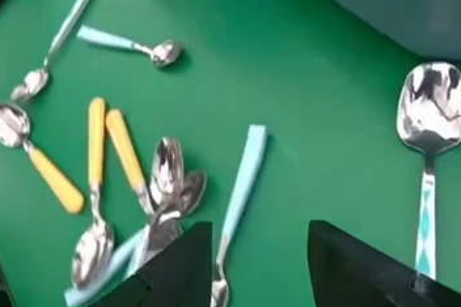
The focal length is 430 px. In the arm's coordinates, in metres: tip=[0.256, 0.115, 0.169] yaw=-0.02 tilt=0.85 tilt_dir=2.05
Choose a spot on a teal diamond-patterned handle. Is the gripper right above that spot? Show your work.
Teal diamond-patterned handle: at (427, 241)
Going straight down, the gripper lands at: (378, 287)
Offset right in the image ≈ 0.031 m
Offset up in the image ≈ 0.024 m
Image right, in the arm's axes = (cos(yaw), sin(yaw)) = (cos(-0.02), sin(-0.02)) = (1.000, -0.020)
Image up, in the arm's axes = (-sin(yaw), cos(yaw)) = (0.020, 1.000)
Move = offset right × image right + offset up × image up = 0.031 × (1.000, -0.020) + 0.024 × (0.020, 1.000) = (0.031, 0.023) m
New position = tip + move = (0.256, 0.115) + (0.031, 0.023) = (0.287, 0.138) m
Distance to move = √(0.031² + 0.023²) = 0.039 m
Lined up (within 0.02 m)? 0.039 ≥ 0.02, so no
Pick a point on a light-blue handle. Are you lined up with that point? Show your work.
Light-blue handle: at (256, 143)
Going straight down, the gripper lands at: (378, 287)
Offset right in the image ≈ -0.074 m
Offset up in the image ≈ 0.108 m
Image right, in the arm's axes = (cos(yaw), sin(yaw)) = (cos(-0.02), sin(-0.02)) = (1.000, -0.020)
Image up, in the arm's axes = (-sin(yaw), cos(yaw)) = (0.020, 1.000)
Move = offset right × image right + offset up × image up = -0.074 × (1.000, -0.020) + 0.108 × (0.020, 1.000) = (-0.072, 0.109) m
New position = tip + move = (0.256, 0.115) + (-0.072, 0.109) = (0.184, 0.224) m
Distance to move = √((-0.072)² + 0.109²) = 0.131 m
Lined up (within 0.02 m)? 0.131 ≥ 0.02, so no
